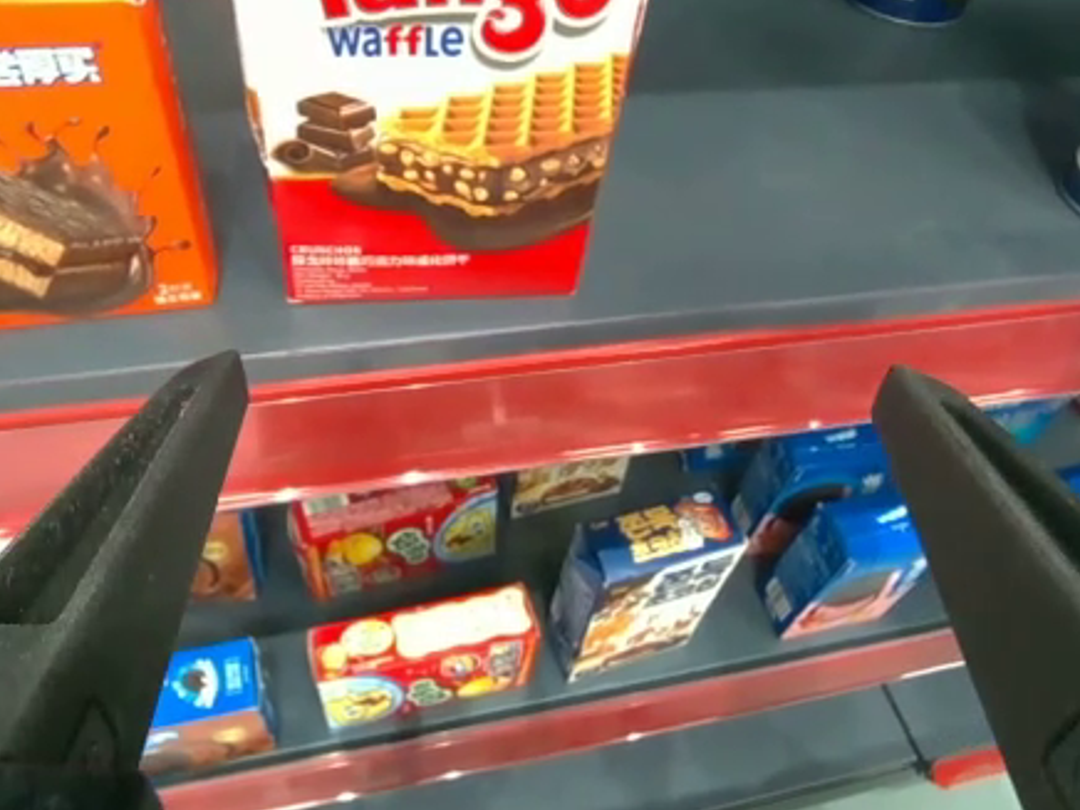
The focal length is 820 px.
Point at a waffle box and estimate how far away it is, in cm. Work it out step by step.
Position in the image: (437, 85)
Endpoints: (261, 139), (610, 139)
Apparent span = 610 - 261 = 349 px
Real span ≈ 9.3 cm
Distance from the camera = focal length * real span / apparent span = 820 * 9.3 / 349 = 21.9 cm
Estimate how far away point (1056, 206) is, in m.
0.34
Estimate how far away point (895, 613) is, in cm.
64.6
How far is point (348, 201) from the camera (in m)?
0.23
